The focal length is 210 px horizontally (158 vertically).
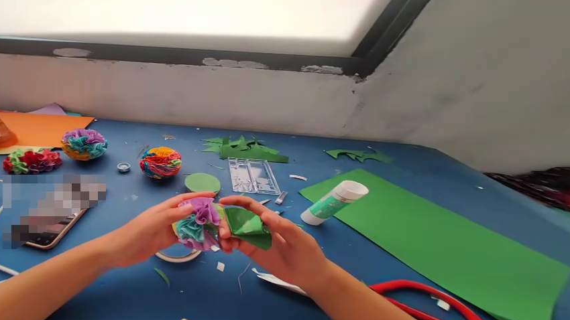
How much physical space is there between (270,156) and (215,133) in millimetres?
169

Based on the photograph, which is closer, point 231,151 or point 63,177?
point 63,177

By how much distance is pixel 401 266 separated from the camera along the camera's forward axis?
0.402 m

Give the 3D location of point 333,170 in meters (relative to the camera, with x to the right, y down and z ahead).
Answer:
(0.094, 0.032, 0.581)

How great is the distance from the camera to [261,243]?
0.654 feet

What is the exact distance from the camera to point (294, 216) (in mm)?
403

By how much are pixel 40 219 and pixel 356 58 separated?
76.9 cm

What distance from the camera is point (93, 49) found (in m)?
0.391

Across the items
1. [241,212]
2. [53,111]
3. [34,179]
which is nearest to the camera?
[241,212]

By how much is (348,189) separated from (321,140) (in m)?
0.414

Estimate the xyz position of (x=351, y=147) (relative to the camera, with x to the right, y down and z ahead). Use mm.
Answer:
(153, -41, 723)

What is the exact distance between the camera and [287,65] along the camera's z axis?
578 mm

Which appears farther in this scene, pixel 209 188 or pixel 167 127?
pixel 167 127

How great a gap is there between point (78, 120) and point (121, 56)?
0.249m

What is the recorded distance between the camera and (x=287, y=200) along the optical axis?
434 millimetres

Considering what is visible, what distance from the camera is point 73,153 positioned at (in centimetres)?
28.0

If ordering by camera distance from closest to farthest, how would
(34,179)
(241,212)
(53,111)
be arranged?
(241,212) → (34,179) → (53,111)

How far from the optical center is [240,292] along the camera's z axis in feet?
0.827

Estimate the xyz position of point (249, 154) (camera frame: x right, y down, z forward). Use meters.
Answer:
(-0.072, -0.018, 0.516)

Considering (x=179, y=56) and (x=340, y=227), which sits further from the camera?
(x=179, y=56)

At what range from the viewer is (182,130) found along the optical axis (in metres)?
0.547

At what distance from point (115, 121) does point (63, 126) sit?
146 mm

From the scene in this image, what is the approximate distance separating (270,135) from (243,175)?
0.858 feet
